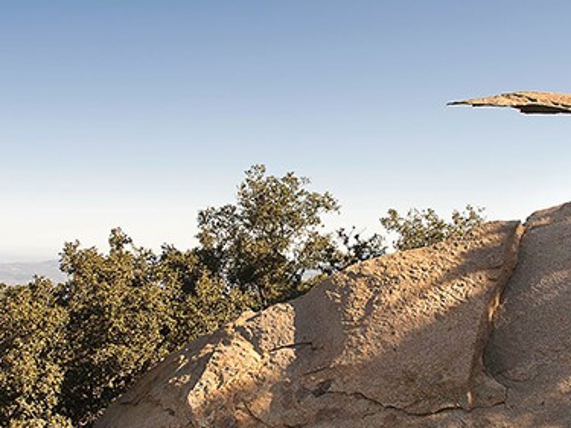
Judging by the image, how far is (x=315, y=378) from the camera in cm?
1053

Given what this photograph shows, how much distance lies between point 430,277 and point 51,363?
29.7 feet

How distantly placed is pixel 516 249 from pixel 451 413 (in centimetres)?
378

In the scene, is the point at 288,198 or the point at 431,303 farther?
the point at 288,198

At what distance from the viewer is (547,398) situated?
9.44m

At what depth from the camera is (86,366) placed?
15.4m

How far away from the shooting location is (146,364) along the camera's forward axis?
646 inches

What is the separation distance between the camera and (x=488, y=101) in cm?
1361

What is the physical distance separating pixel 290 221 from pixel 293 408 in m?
14.1

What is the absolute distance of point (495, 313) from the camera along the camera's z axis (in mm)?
10768

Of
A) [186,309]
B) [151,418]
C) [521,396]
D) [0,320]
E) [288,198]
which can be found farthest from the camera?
[288,198]

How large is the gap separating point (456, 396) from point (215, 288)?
1196 centimetres

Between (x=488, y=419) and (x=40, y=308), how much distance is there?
10.4 metres

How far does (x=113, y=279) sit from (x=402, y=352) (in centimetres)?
989

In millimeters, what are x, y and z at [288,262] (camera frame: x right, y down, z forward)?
(126, 2079, 24064)

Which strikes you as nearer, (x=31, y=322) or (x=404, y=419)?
(x=404, y=419)

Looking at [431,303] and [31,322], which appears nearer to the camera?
[431,303]

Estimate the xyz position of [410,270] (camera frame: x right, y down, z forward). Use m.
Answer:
(2.42, 1.11, 11.21)

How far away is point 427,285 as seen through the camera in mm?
10803

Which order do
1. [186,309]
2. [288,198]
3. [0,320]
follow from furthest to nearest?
1. [288,198]
2. [186,309]
3. [0,320]

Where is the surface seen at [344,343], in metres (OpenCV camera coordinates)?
(1.10, 2.42, 10.66)

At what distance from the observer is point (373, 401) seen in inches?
390

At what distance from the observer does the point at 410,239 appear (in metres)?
24.5
